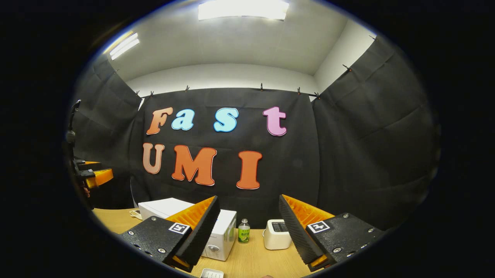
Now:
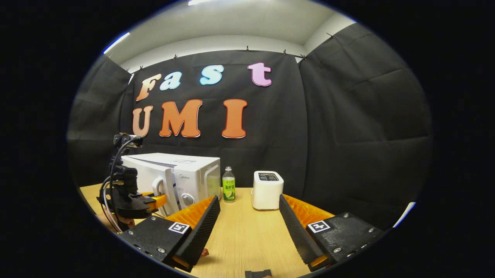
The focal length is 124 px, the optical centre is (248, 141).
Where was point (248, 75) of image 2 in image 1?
[264, 123]
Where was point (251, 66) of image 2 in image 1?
[266, 112]
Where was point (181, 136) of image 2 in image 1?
[195, 183]
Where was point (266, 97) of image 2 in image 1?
[281, 147]
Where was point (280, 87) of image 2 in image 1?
[294, 135]
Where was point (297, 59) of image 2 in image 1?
[311, 98]
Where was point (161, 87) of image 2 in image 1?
[173, 125]
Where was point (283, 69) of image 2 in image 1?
[297, 113]
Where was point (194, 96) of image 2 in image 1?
[208, 144]
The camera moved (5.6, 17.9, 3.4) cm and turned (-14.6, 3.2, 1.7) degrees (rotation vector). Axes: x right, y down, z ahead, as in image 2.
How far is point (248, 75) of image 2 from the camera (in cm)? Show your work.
In image 1: (264, 123)
Lens distortion: too large to triangulate
Estimated depth ~ 80.7 cm
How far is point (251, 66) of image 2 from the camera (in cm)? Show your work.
In image 1: (266, 112)
Lens distortion: too large to triangulate
Estimated depth ~ 80.8 cm
